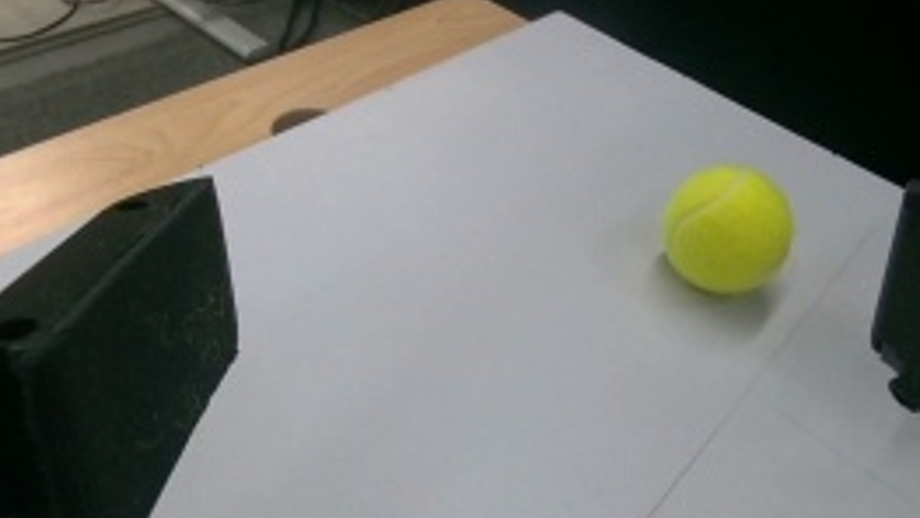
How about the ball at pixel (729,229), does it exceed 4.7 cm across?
yes
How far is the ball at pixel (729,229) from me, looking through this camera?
~15 in
